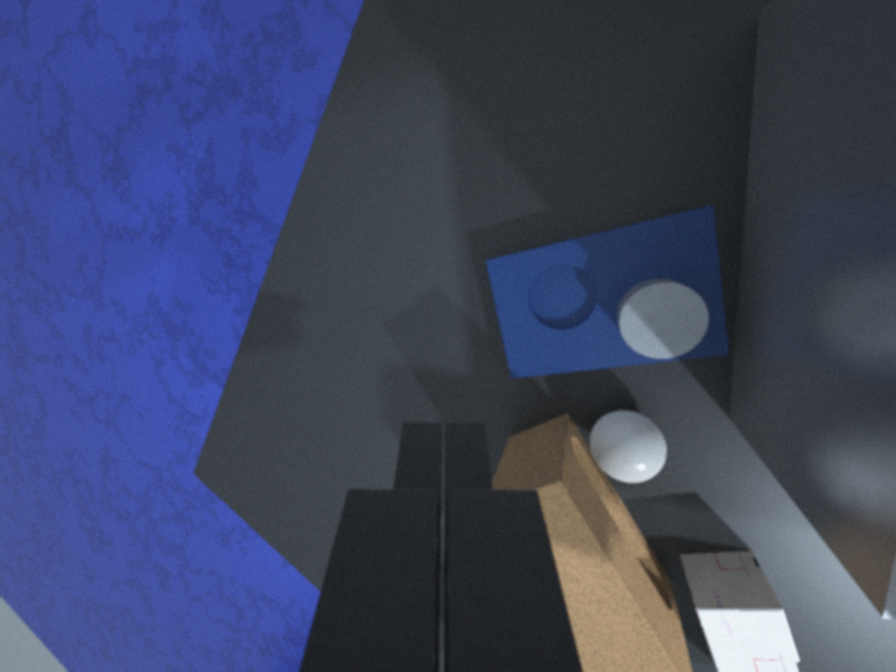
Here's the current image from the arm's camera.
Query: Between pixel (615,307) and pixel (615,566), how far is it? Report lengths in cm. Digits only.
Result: 13
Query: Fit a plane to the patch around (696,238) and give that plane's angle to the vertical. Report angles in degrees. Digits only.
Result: 90
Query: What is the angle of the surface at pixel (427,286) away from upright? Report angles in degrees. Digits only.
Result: 90
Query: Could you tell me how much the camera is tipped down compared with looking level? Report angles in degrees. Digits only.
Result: 65
